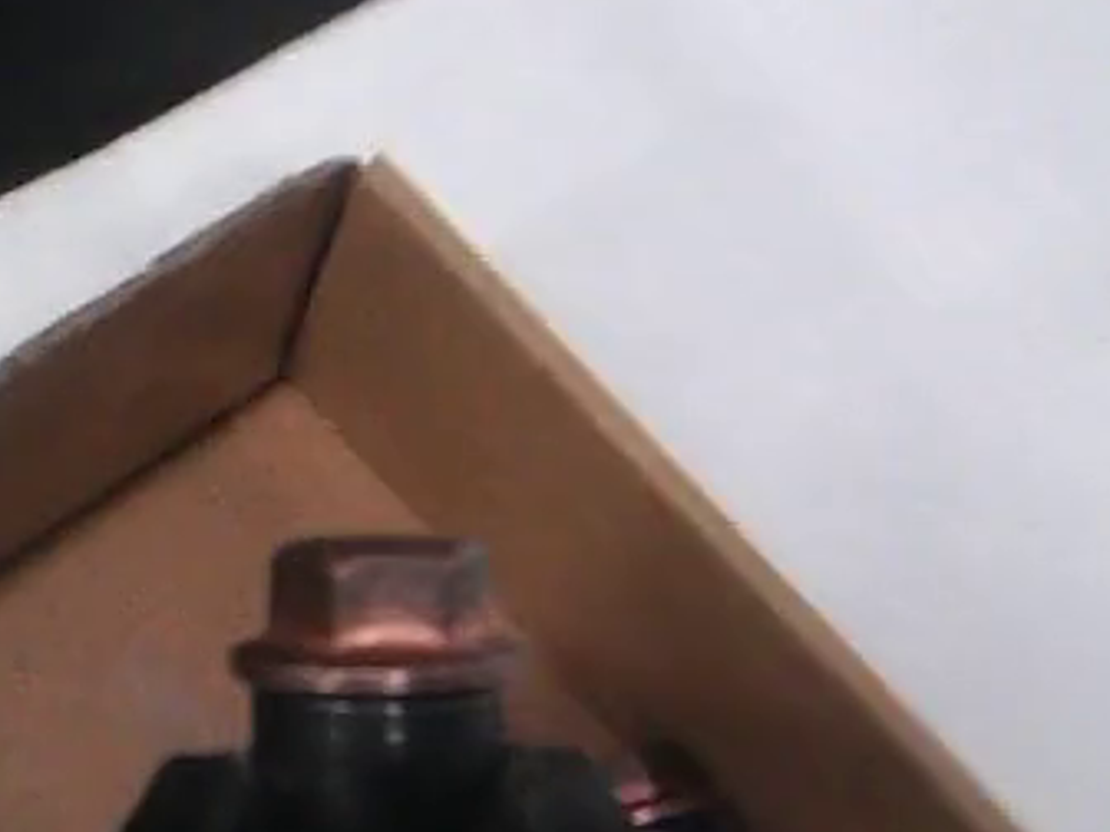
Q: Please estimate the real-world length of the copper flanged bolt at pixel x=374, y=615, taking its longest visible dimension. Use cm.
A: 1.6
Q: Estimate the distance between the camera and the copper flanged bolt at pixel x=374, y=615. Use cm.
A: 10.7
